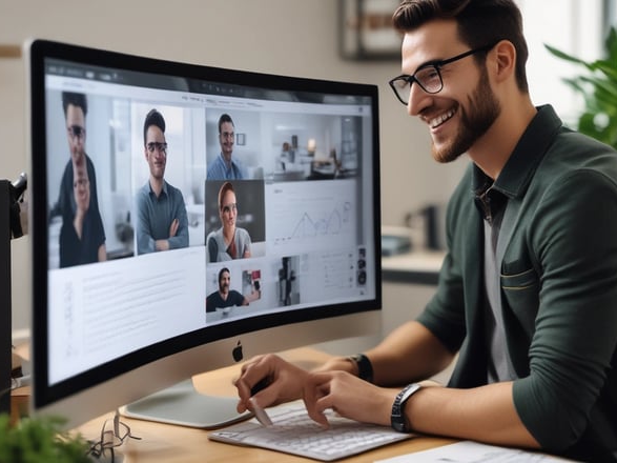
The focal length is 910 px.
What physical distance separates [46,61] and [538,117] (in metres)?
0.80

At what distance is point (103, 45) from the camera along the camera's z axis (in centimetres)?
265

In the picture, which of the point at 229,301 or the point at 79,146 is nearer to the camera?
the point at 79,146

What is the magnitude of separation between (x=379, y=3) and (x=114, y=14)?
3.07 feet

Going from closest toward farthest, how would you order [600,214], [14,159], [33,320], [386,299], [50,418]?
[50,418], [33,320], [600,214], [14,159], [386,299]

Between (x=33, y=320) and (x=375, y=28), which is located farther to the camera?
(x=375, y=28)

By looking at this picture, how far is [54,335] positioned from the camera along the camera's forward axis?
38.9 inches

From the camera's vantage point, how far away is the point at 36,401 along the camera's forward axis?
3.18ft

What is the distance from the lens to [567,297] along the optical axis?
1211mm

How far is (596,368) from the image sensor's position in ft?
3.94

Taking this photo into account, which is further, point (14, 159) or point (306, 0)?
point (306, 0)

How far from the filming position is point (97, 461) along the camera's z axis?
1.12 metres

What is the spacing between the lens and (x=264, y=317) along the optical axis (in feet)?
4.60

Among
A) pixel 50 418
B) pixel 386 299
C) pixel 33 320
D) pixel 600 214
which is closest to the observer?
pixel 50 418

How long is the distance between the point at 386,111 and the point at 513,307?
190cm

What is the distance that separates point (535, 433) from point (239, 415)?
435 mm

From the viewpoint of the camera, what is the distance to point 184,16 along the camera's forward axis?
2784mm

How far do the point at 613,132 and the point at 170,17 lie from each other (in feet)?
4.45

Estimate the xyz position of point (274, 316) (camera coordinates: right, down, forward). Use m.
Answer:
(-0.05, 0.13, 1.42)

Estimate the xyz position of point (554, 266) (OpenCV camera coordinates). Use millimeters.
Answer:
(337, 48, 1242)

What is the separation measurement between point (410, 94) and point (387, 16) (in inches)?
68.0

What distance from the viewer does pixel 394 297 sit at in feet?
9.73

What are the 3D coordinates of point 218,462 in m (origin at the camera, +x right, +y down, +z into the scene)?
(-0.12, 0.30, 1.16)
